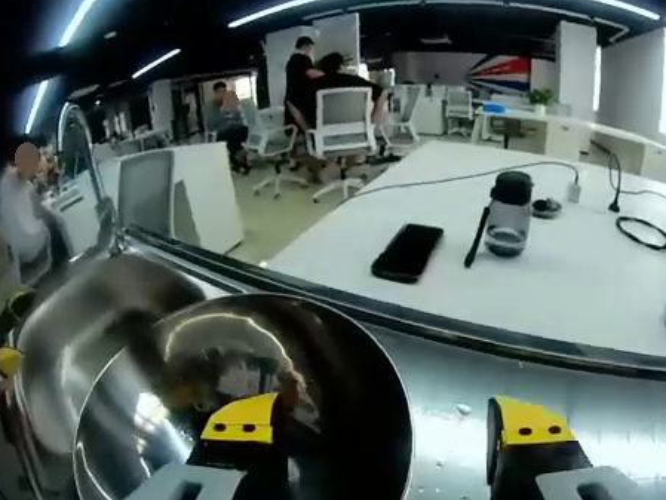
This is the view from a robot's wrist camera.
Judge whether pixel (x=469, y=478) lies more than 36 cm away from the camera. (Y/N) N
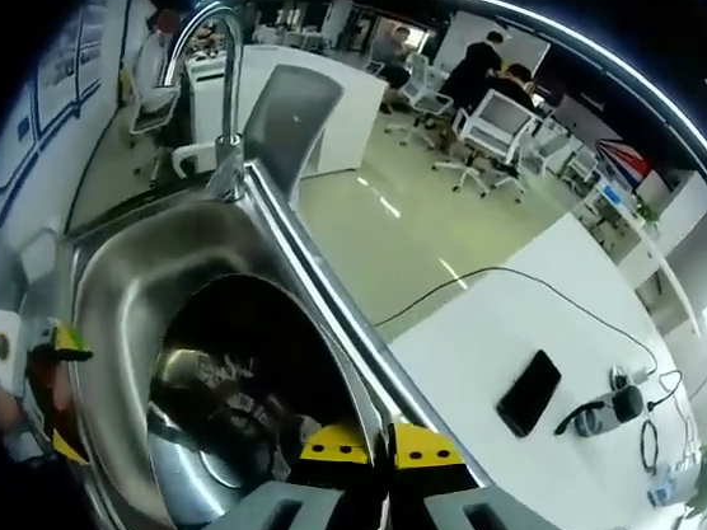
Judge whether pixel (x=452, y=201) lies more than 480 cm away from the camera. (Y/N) N
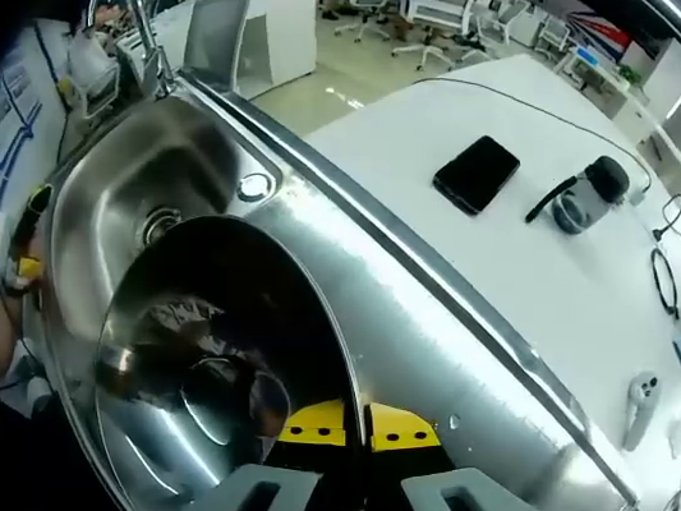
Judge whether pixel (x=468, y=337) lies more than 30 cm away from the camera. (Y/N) N
